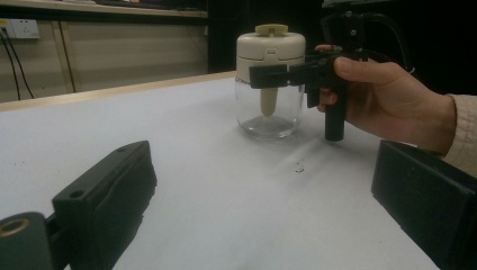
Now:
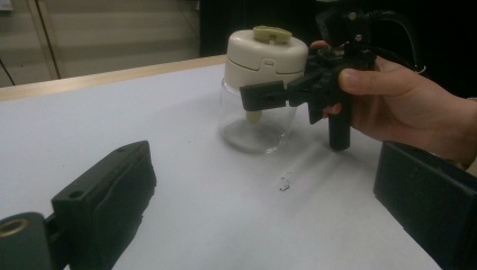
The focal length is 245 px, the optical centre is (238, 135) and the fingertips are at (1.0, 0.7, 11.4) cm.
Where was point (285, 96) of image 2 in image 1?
[286, 75]
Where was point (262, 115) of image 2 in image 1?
[276, 108]
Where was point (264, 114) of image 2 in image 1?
[277, 107]
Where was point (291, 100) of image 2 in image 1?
[292, 80]
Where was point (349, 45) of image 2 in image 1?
[345, 41]
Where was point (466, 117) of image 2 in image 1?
[443, 108]
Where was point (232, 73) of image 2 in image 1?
[242, 67]
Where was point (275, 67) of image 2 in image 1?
[277, 55]
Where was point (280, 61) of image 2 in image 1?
[281, 49]
